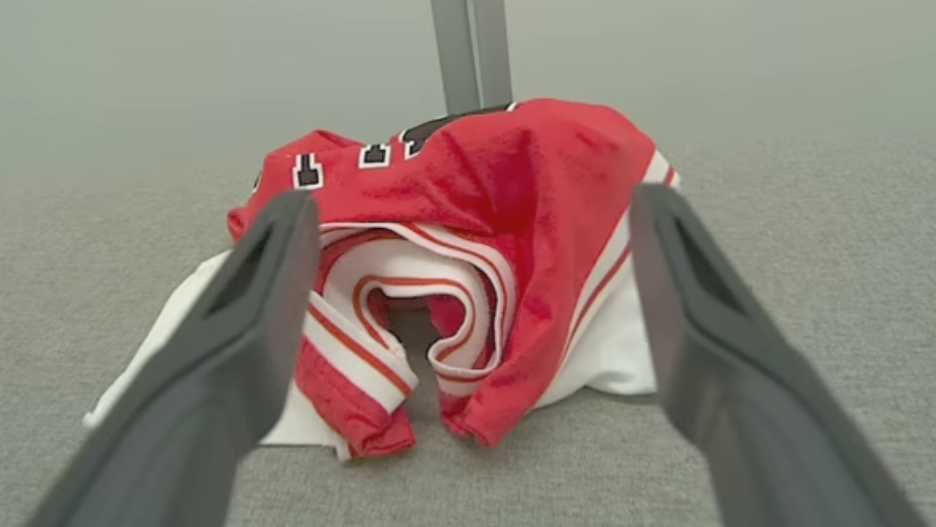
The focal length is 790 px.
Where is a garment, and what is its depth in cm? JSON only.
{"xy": [468, 209], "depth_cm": 31.6}
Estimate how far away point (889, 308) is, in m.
0.330
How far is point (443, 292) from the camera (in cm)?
28.9
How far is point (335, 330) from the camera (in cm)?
28.8
